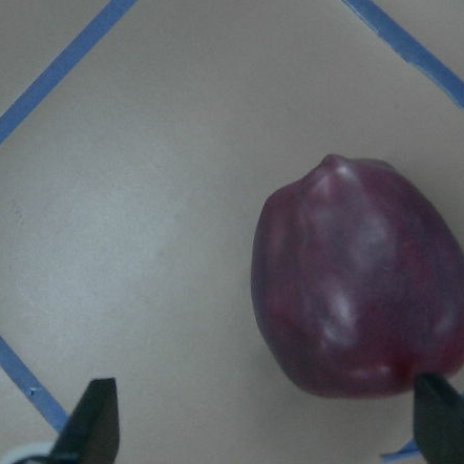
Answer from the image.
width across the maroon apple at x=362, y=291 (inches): 3
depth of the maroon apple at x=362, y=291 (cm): 17
